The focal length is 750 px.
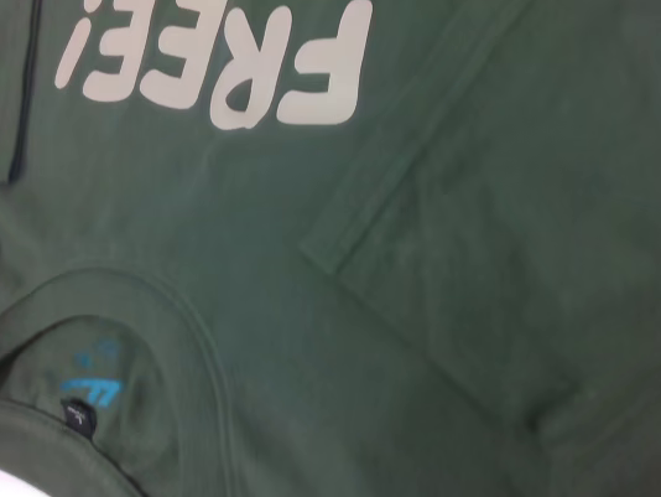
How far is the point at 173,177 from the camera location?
30.7cm

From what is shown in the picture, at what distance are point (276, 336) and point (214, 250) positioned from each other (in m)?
0.046

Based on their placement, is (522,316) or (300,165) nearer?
(522,316)

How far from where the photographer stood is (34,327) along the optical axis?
1.110 ft

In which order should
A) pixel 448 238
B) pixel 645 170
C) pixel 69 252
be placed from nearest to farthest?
pixel 645 170
pixel 448 238
pixel 69 252

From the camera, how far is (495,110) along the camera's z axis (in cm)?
23.2

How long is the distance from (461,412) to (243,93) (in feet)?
0.493

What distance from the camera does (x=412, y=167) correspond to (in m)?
0.245

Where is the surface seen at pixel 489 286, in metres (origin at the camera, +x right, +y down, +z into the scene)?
(0.047, 0.011, 0.222)

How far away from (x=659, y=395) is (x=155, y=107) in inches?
8.94

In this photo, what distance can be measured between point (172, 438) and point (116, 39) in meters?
0.181

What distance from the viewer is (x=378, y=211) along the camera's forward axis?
24.9 centimetres

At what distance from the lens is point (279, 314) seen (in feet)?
0.865

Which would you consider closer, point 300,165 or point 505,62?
point 505,62

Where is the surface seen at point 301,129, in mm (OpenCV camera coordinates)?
(-11, -43, 275)

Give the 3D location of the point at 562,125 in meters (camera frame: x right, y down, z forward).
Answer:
(0.068, -0.036, 0.219)

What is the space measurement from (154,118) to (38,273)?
91 mm

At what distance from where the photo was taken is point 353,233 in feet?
0.830

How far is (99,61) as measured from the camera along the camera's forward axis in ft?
1.144

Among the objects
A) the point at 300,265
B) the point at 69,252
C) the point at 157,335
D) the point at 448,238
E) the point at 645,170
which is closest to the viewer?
the point at 645,170

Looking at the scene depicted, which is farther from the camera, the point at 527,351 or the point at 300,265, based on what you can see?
the point at 300,265

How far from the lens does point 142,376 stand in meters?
0.295

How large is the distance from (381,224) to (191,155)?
9.7 cm
